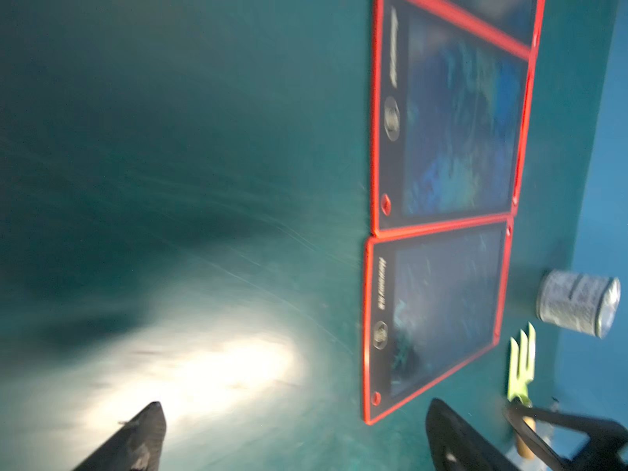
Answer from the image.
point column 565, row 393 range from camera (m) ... 0.483
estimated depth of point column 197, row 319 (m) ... 0.127
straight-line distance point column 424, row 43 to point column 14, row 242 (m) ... 0.246
